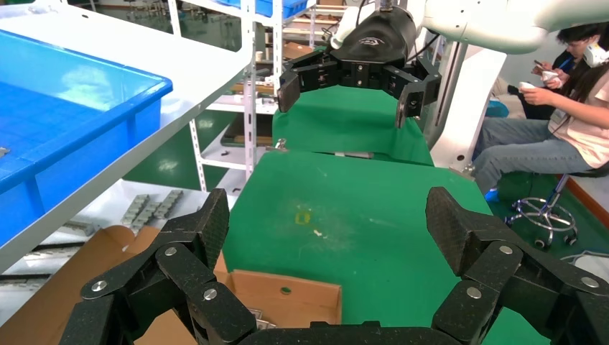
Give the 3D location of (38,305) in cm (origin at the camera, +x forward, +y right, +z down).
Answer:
(40.9, -35.2, 17.0)

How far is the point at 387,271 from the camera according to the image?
58.7 centimetres

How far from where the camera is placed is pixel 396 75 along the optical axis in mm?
291

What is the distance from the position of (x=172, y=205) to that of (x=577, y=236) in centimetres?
235.4

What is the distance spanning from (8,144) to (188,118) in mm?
208

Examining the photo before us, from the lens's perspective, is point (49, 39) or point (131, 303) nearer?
point (131, 303)

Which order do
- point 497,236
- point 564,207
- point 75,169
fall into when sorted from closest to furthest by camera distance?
1. point 497,236
2. point 75,169
3. point 564,207

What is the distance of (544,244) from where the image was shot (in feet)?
6.11

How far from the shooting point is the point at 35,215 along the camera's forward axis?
0.836ft

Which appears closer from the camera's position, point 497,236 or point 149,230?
point 497,236

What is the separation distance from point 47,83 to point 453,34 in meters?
0.65

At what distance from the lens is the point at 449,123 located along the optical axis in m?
1.83

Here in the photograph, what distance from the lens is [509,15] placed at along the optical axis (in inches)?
20.02

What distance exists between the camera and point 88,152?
0.974ft

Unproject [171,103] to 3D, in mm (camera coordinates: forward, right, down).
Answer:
(489, -211, -115)

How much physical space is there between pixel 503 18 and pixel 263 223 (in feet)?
1.90

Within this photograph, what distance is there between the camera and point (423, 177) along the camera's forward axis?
33.77 inches

